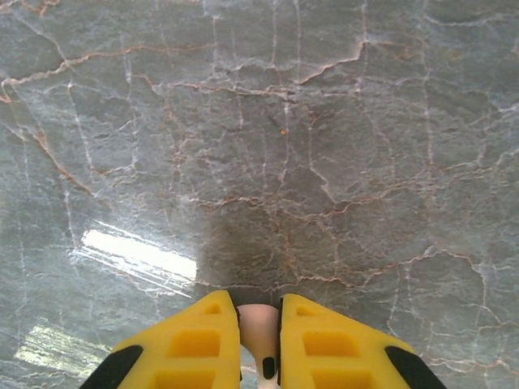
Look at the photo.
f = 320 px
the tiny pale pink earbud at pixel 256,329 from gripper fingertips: 0.6 cm
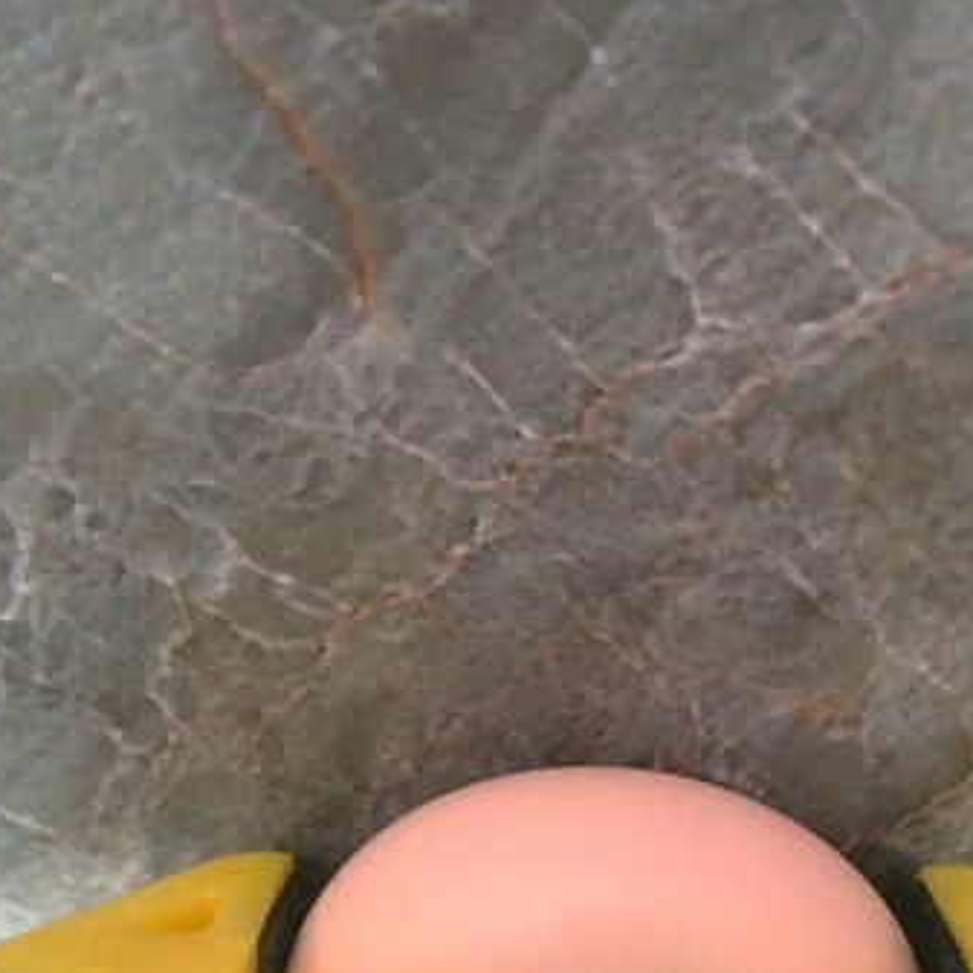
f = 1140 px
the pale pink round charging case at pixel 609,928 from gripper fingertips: 2.3 cm
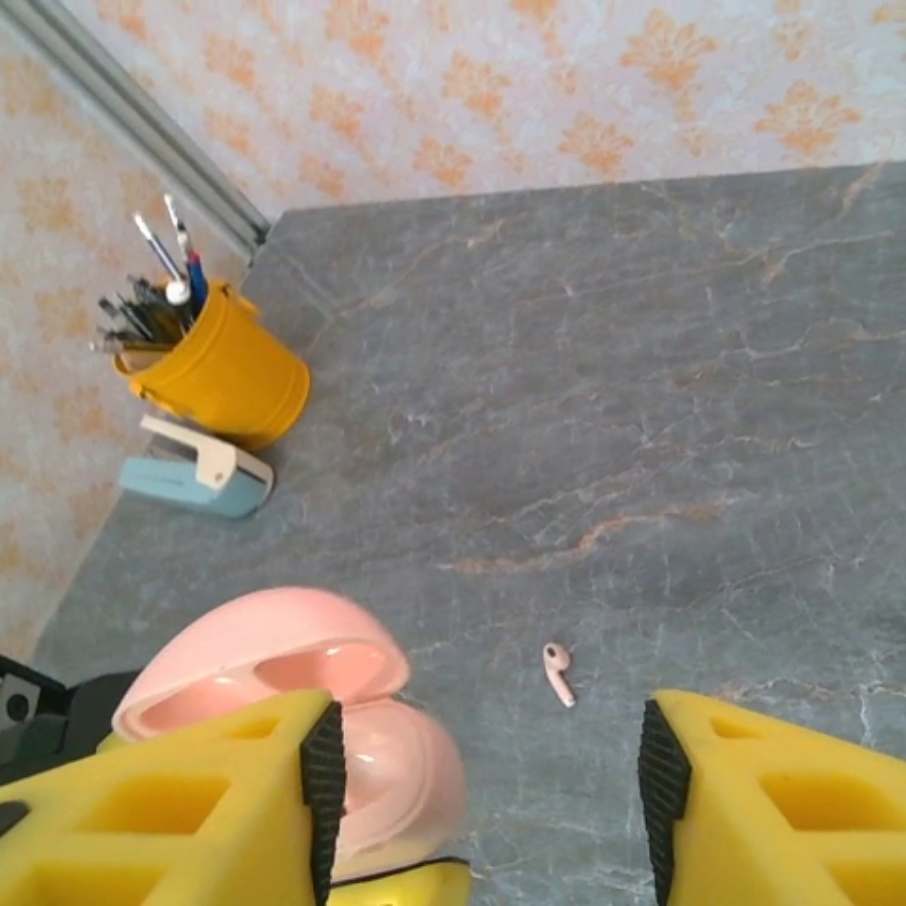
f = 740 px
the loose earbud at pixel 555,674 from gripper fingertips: 30.7 cm
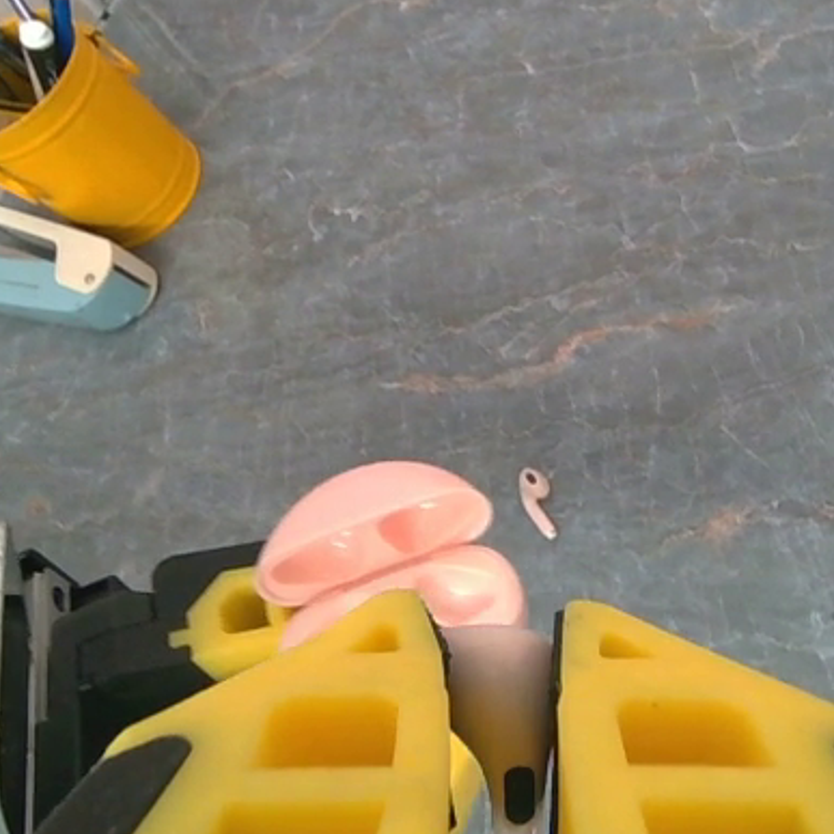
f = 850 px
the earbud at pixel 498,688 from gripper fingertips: 0.6 cm
